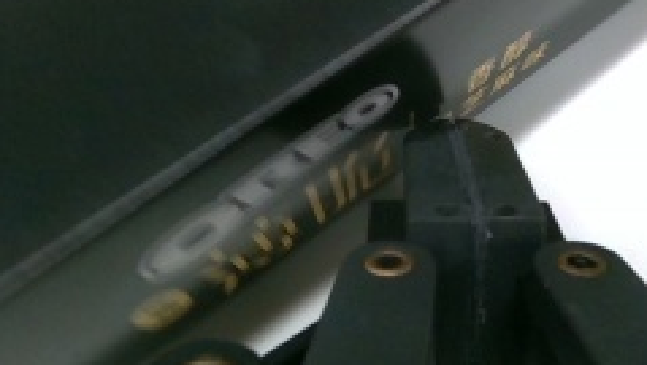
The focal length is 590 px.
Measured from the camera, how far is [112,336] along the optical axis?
100 millimetres

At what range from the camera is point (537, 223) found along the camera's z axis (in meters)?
0.074

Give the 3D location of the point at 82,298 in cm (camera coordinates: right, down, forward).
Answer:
(-3.9, 1.9, 10.2)

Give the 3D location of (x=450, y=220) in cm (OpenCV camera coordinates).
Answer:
(1.7, 0.5, 7.6)

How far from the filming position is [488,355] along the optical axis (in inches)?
3.18

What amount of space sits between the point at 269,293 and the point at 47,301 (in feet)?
0.161

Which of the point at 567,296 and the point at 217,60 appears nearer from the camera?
the point at 567,296

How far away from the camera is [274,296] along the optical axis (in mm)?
135

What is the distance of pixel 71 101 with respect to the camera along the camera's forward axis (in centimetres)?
9.9

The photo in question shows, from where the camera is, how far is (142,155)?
3.67 inches

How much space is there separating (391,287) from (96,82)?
0.062m

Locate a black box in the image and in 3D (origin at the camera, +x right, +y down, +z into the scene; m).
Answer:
(228, 12), at (-0.016, -0.029, 0.101)

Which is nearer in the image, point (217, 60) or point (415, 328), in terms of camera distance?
point (415, 328)

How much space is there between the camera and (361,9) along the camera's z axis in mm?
97

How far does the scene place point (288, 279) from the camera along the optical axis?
0.450ft

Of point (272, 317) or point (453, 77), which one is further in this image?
point (272, 317)

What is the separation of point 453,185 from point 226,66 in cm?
4.2

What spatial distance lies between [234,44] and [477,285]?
55 mm
